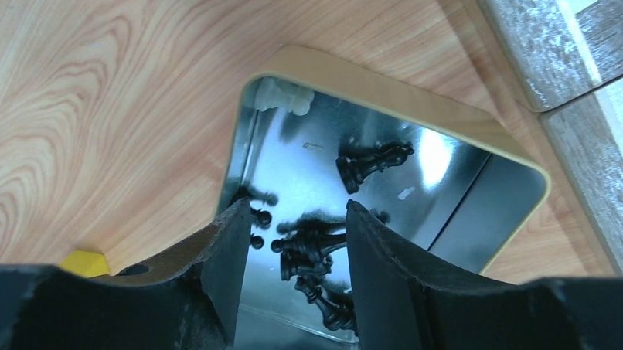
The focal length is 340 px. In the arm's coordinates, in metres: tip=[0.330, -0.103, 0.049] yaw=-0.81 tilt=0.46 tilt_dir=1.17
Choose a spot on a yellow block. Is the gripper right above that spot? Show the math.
Yellow block: at (84, 264)
Where the gripper would land: (312, 169)
Offset right in the image: about -0.163 m
Offset up in the image: about -0.091 m
Image right, in the arm's axes = (cos(yaw), sin(yaw)) = (cos(-0.81), sin(-0.81)) = (0.689, -0.724)
Image up, in the arm's axes = (-sin(yaw), cos(yaw)) = (0.724, 0.689)
Move = offset right * image right + offset up * image up = -0.163 * (0.689, -0.724) + (-0.091) * (0.724, 0.689) = (-0.178, 0.055) m
Target = tip + move = (0.330, -0.103) + (-0.178, 0.055) = (0.152, -0.048) m
Distance to move = sqrt((-0.178)^2 + 0.055^2) = 0.186 m
Lined up (within 0.02 m)? 0.186 >= 0.02, so no
